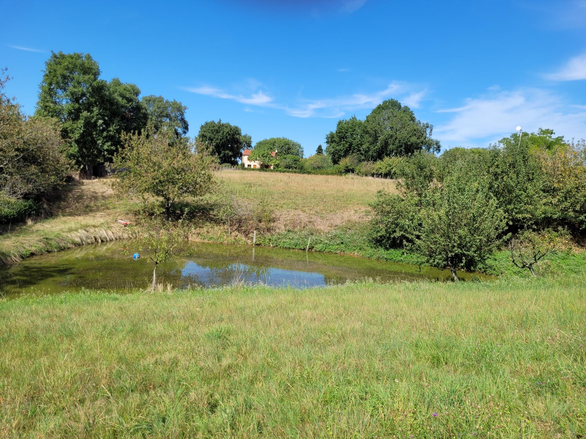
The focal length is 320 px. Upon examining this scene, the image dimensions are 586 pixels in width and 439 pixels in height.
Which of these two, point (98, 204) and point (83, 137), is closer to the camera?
point (98, 204)

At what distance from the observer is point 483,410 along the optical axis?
2.80 meters

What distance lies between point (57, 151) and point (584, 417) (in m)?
33.6

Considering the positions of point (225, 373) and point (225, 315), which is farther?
point (225, 315)

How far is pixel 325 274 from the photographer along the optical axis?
65.1ft

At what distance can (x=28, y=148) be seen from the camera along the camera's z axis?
859 inches

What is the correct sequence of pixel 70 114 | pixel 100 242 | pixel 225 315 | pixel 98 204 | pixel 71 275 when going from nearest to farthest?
pixel 225 315
pixel 71 275
pixel 100 242
pixel 98 204
pixel 70 114

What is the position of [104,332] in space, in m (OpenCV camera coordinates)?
(-3.20, 1.93, 5.49)

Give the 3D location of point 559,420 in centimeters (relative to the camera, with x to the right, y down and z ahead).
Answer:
(226, 170, 273)

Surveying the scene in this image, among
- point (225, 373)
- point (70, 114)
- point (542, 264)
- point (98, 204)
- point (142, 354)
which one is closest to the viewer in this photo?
point (225, 373)

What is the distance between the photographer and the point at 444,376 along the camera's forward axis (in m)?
3.46

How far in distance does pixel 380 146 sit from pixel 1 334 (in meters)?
65.8

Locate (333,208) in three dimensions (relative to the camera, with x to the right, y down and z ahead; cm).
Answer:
(430, -122, 3431)

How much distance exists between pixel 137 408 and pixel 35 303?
8.68m

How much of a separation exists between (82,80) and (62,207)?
54.5 ft

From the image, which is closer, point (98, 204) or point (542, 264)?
point (542, 264)

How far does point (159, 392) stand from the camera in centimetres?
339

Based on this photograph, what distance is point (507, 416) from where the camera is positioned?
2805 mm

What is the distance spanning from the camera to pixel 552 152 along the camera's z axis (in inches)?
1198

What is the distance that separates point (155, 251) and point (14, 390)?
36.0 ft

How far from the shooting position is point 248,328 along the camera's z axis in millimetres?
5598

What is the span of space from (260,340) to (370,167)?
197 feet

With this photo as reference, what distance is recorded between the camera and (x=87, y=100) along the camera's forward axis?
36531mm
